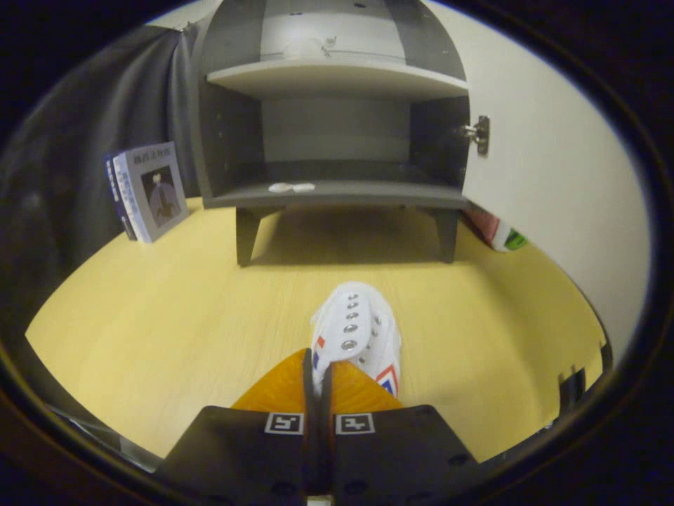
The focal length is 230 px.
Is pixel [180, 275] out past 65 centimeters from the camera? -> Nope.
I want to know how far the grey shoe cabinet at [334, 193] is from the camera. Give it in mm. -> About 251 millimeters.
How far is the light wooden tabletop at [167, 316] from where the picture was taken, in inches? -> About 9.0 inches.
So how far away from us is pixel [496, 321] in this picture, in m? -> About 0.243 meters.
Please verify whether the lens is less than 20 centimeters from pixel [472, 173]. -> Nope.
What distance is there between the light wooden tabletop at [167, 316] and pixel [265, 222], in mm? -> About 274 millimeters.
